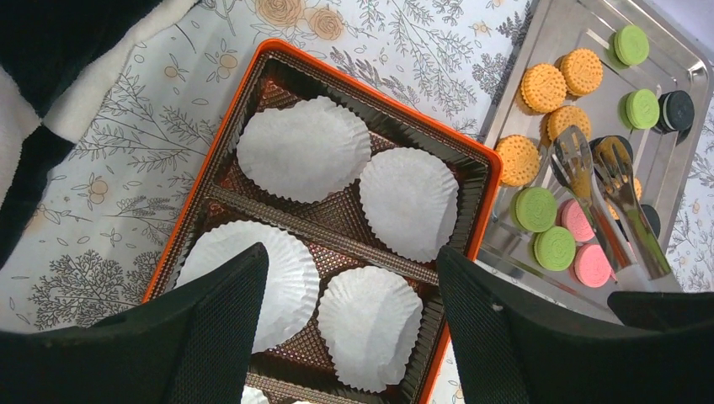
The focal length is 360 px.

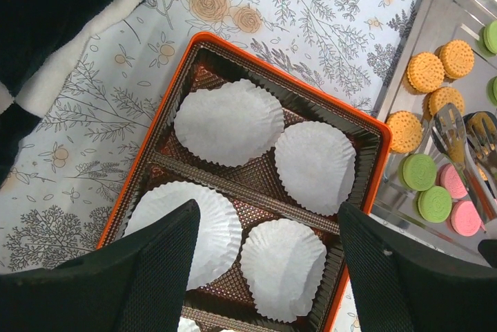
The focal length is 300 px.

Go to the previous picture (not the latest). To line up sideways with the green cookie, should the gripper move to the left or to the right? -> right
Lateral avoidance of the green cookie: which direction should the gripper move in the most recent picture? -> left
